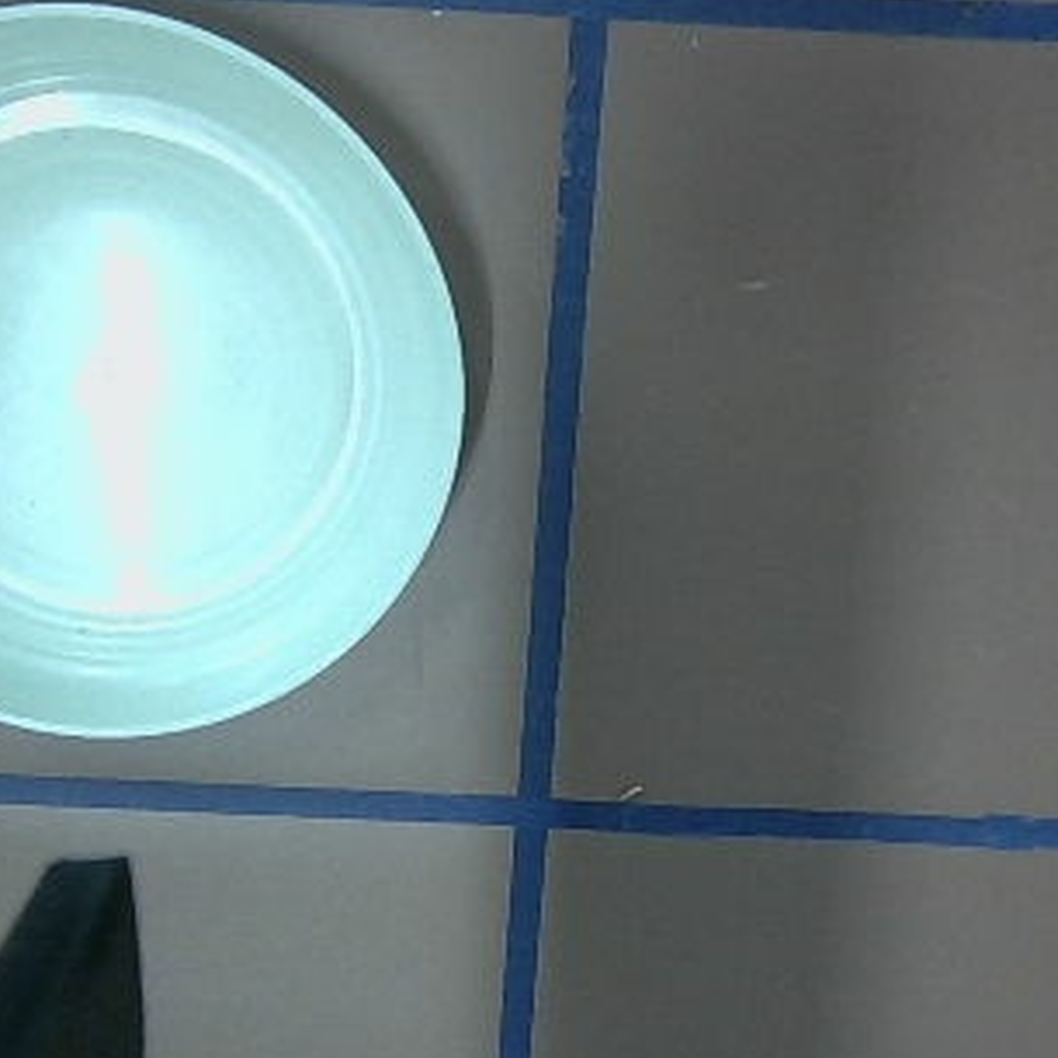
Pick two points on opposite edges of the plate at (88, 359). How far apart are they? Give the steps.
Physical size ≈ 19.8 cm
Opposite edges: (88, 8), (88, 733)
Size in the image = 733 − 8 = 725 px
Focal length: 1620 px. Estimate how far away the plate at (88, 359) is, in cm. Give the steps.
Depth = focal length × physical size / size in the image = 1620 × 19.8 / 725 = 44.2 cm
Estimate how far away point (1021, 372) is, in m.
0.456
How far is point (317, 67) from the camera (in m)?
0.432
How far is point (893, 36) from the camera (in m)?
0.431
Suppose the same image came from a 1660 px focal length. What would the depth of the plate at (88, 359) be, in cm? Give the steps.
Depth = focal length × physical size / size in the image = 1660 × 19.8 / 725 = 45.3 cm
